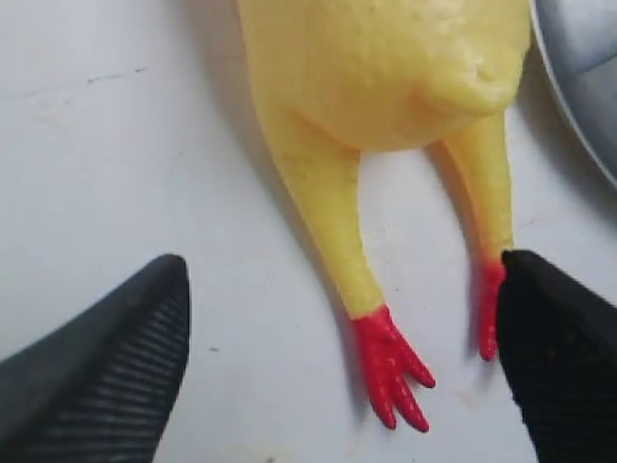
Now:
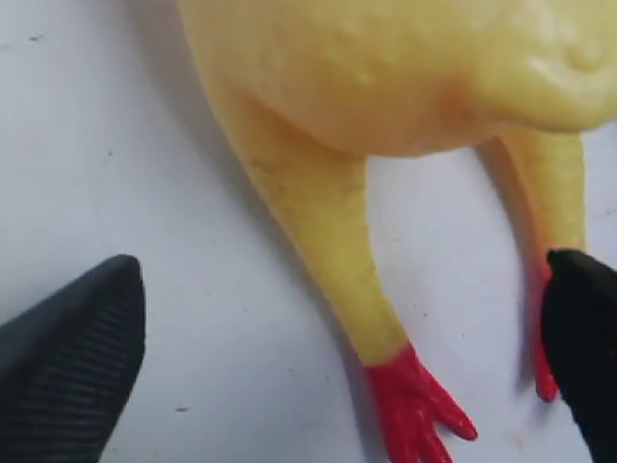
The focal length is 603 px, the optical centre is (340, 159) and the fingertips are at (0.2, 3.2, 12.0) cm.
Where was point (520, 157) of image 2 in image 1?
[465, 171]
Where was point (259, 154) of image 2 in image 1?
[290, 151]
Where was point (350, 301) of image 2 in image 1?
[344, 267]
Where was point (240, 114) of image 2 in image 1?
[280, 123]
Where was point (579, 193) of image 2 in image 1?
[507, 200]
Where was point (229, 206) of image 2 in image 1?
[260, 199]
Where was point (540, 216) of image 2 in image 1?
[481, 218]
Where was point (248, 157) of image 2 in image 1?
[281, 154]
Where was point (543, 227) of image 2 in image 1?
[484, 226]
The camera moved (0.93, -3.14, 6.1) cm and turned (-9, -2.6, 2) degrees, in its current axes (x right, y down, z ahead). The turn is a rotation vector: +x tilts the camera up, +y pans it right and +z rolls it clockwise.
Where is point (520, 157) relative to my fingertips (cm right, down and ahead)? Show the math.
In image 1: (465, 171)
Lens distortion: small
Without the rotation = (465, 171) rotated by (9, 2.6, -2) degrees = (494, 70)
Disparity in y = 70 − 157 = -87 px
Pixels from centre = 70 − 159 = -89 px
Depth = (focal length × move down − pixels from centre × move ahead) ÷ disparity = (603 × (-3.14) − (-89) × 6.1) ÷ (-87) = (-1893.42 − (-542.9)) ÷ (-87) = -1350.52 ÷ (-87) = 15.5 cm
Right of the camera = (x − centre x) × depth ÷ focal length = (520 − 340) × 15.5 ÷ 603 = 4.6 cm
Down from the camera = (y − centre y) × depth ÷ focal length = (157 − 159) × 15.5 ÷ 603 = -0.1 cm
From the fingertips = (right, down, depth) − fingertips = (4.6, -0.1, 15.5) − (0.2, 3.2, 12.0) = (4.4, -3.3, 3.5) cm
Between the fingers? no
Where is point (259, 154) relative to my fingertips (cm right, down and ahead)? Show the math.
In image 1: (290, 151)
Lens distortion: small
Without the rotation = (290, 151) rotated by (9, 2.6, -2) degrees = (315, 57)
Disparity in y = 57 − 154 = -97 px
Pixels from centre = 57 − 159 = -102 px
Depth = (focal length × move down − pixels from centre × move ahead) ÷ disparity = (603 × (-3.14) − (-102) × 6.1) ÷ (-97) = (-1893.42 − (-622.2)) ÷ (-97) = -1271.22 ÷ (-97) = 13.1 cm
Right of the camera = (x − centre x) × depth ÷ focal length = (259 − 340) × 13.1 ÷ 603 = -1.8 cm
Down from the camera = (y − centre y) × depth ÷ focal length = (154 − 159) × 13.1 ÷ 603 = -0.1 cm
From the fingertips = (right, down, depth) − fingertips = (-1.8, -0.1, 13.1) − (0.2, 3.2, 12.0) = (-2.0, -3.3, 1.1) cm
Between the fingers? no
